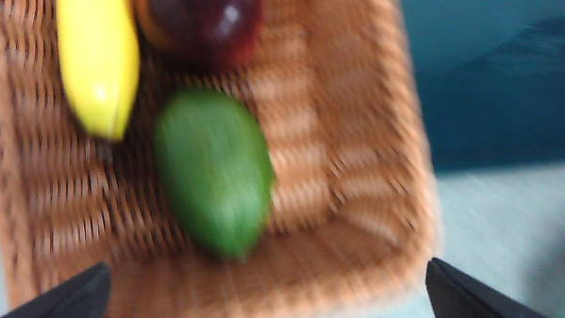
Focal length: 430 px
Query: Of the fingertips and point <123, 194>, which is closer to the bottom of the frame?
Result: the fingertips
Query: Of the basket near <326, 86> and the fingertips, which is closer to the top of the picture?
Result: the basket near <326, 86>
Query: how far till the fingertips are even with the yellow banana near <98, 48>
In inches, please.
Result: approximately 4.3in
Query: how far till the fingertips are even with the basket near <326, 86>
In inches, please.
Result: approximately 5.8in
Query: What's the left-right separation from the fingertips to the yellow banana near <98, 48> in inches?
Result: left 3.3in
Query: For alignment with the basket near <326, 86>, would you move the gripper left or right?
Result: right
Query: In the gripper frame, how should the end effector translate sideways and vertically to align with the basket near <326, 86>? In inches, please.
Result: right 1.3in and up 1.1in
